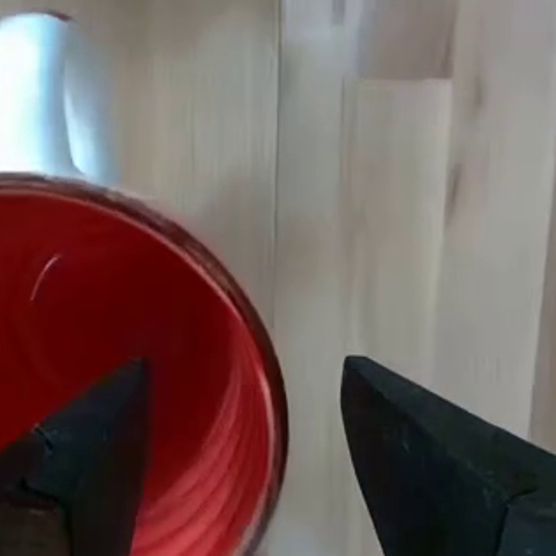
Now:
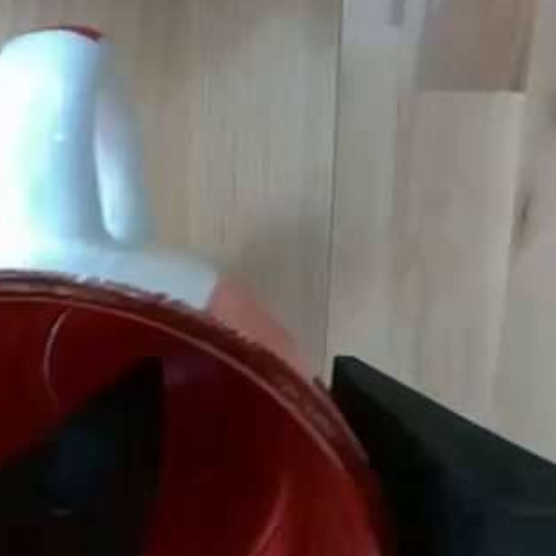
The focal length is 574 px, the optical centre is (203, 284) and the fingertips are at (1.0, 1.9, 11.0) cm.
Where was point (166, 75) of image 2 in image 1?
[135, 66]
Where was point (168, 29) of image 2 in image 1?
[137, 27]
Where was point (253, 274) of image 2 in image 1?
[210, 233]
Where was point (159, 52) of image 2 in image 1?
[129, 46]
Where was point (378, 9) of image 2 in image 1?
[321, 11]
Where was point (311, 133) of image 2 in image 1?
[258, 111]
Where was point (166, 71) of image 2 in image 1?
[135, 63]
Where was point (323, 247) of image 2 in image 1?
[270, 213]
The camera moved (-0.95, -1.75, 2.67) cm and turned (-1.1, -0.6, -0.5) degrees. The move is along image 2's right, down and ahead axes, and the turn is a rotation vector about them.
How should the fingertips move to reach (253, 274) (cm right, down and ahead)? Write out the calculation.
Match in image 1: (210, 233)
Lens distortion: small
Without the rotation = (210, 233) rotated by (1.1, 0.6, 0.5) degrees = (217, 222)
Disparity in y = 222 - 274 = -52 px
Pixels from centre = 222 - 284 = -62 px
Depth = (focal length × move down - pixels from centre × move ahead) / disparity = (574 × (-1.75) - (-62) × 2.67) / (-52) = (-1004.5 - (-165.54)) / (-52) = -838.96 / (-52) = 16.1 cm
Right of the camera = (x - centre x) × depth / focal length = (253 - 203) × 16.1 / 574 = 1.4 cm
Down from the camera = (y - centre y) × depth / focal length = (274 - 284) × 16.1 / 574 = -0.3 cm
From the fingertips = (right, down, depth) - fingertips = (1.4, -0.3, 16.1) - (1.0, 1.9, 11.0) = (0.4, -2.2, 5.1) cm
Would closing now pinch that exact spot? no
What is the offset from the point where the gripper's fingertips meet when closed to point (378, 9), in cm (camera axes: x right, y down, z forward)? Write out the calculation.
Match in image 1: (321, 11)
Lens distortion: small
Without the rotation = (321, 11) rotated by (1.1, 0.6, 0.5) degrees = (331, -2)
Disparity in x = 331 - 378 = -47 px
Pixels from centre = 331 - 203 = 128 px
Depth = (focal length × move right - pixels from centre × move ahead) / disparity = (574 × (-0.95) - 128 × 2.67) / (-47) = (-545.3 - 341.76) / (-47) = -887.06 / (-47) = 18.9 cm
Right of the camera = (x - centre x) × depth / focal length = (378 - 203) × 18.9 / 574 = 5.8 cm
Down from the camera = (y - centre y) × depth / focal length = (9 - 284) × 18.9 / 574 = -9.1 cm
From the fingertips = (right, down, depth) - fingertips = (5.8, -9.1, 18.9) - (1.0, 1.9, 11.0) = (4.8, -11.0, 7.9) cm
Would closing now pinch that exact spot? no
